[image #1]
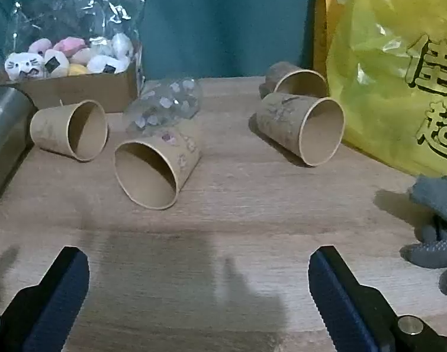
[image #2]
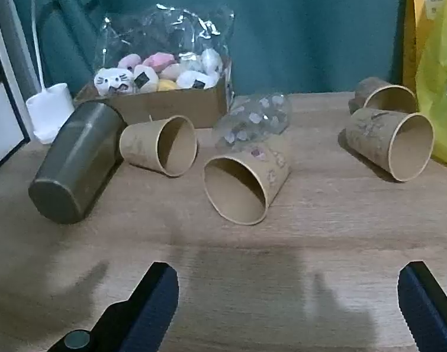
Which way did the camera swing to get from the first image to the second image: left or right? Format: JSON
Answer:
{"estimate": "left"}
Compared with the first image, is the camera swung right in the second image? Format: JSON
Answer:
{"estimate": "no"}
